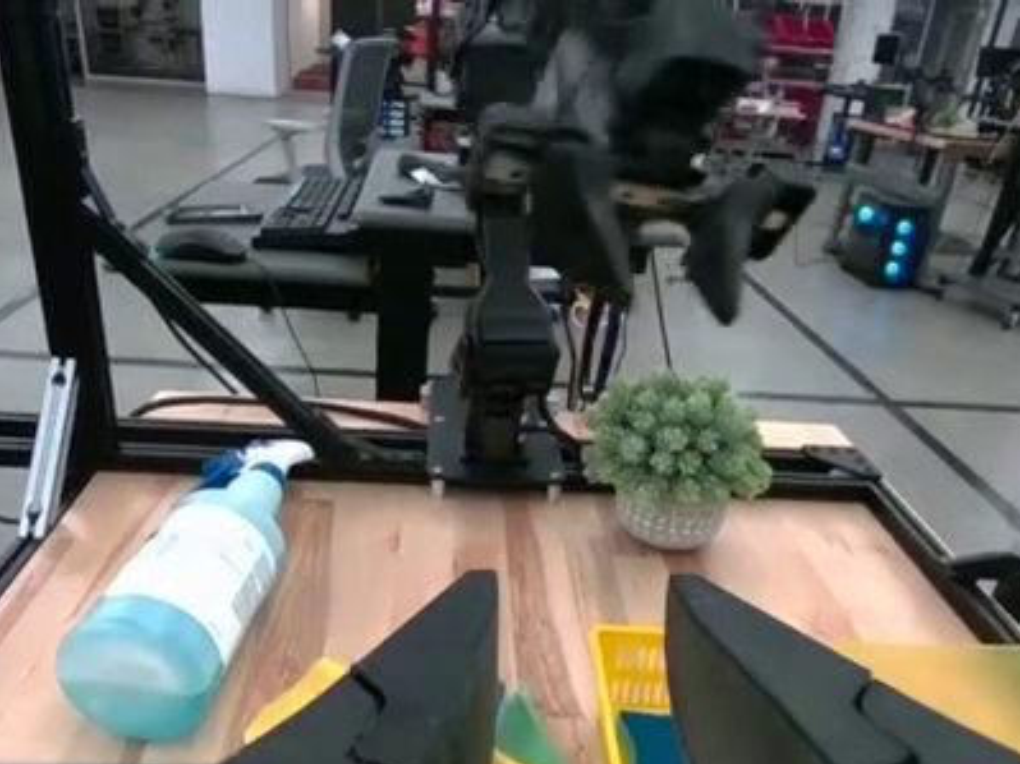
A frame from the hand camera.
The small white bottle near 144,652 — depth in inches? Roughly is fine. Digits only.
Answer: 18
Check whether the width of the green plant is under 3 inches. (yes/no)
Answer: No.
The green cloth and the green plant: which of them is farther from the lens?
Answer: green plant
In three-dimensional space, how far apart are the small white bottle near 144,652 and the green plant near 673,450 in inches? Roughly is fine. Digits only.
Answer: 16
